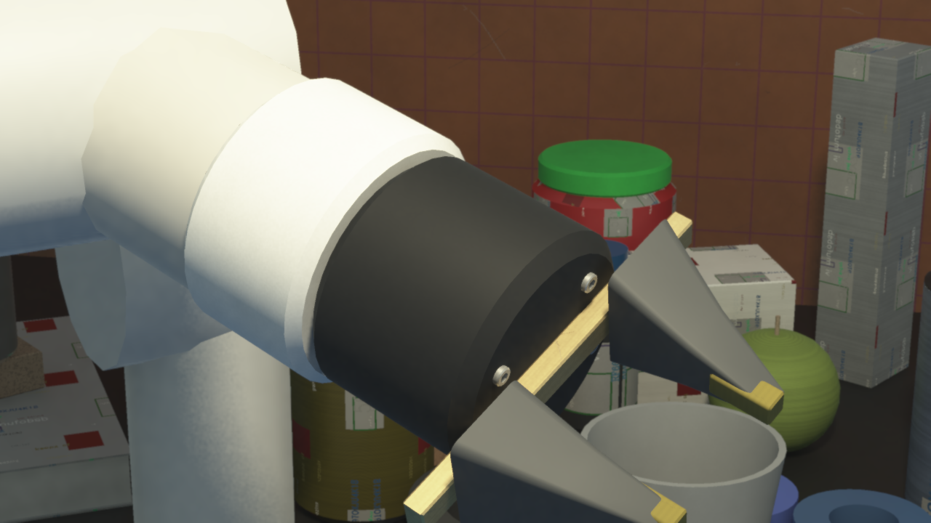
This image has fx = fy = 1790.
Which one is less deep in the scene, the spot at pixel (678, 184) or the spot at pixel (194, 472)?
spot at pixel (194, 472)

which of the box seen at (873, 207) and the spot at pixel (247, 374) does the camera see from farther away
box seen at (873, 207)

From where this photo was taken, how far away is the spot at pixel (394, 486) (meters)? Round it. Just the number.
0.85

